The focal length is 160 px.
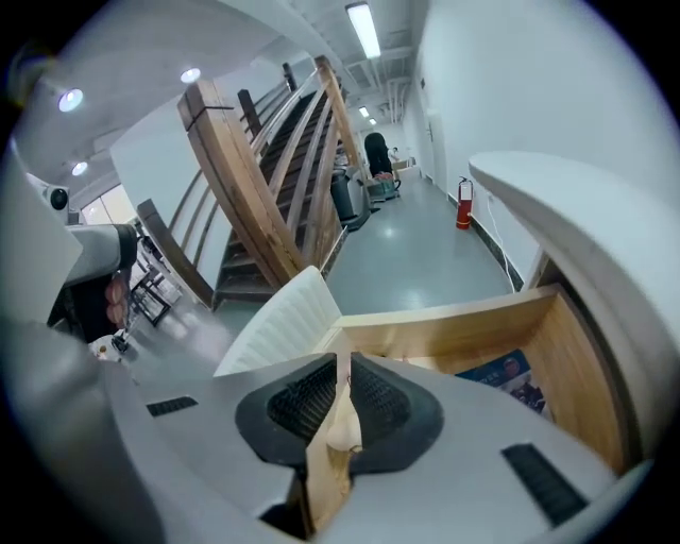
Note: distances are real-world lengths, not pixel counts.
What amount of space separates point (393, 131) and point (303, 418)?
6039mm

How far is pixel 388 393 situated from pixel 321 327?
4.66 inches

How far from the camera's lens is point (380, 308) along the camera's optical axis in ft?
3.345

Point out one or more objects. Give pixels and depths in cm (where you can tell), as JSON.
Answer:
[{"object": "blue printed packet", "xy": [508, 374]}, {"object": "drawer", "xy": [457, 329], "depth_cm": 15.4}]

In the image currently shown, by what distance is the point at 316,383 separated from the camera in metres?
0.082

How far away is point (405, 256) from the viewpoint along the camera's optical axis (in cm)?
134.8

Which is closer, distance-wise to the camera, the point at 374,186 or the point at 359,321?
the point at 359,321

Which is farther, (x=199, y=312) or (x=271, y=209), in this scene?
(x=199, y=312)

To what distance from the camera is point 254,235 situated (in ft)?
2.035

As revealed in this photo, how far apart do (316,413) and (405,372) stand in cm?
5.9

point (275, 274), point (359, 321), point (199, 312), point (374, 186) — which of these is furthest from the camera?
point (374, 186)

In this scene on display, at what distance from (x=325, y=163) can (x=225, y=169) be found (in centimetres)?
130.5

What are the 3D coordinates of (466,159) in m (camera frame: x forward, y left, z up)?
(1.144, -1.186, 1.129)

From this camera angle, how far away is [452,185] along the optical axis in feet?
5.819

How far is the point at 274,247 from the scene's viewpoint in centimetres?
67.0

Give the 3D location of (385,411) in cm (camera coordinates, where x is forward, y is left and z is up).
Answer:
(6.8, -2.1, -7.1)

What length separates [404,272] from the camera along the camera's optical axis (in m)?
1.205

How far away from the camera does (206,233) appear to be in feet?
5.011
